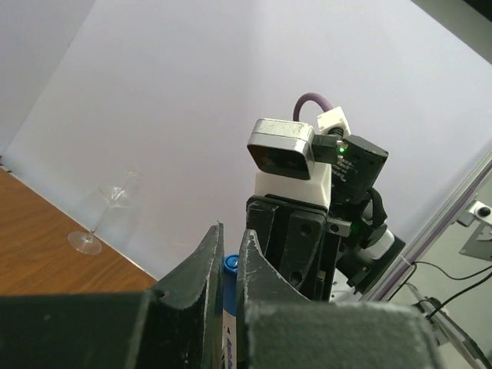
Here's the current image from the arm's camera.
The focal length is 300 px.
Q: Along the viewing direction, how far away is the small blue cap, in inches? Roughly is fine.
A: 5in
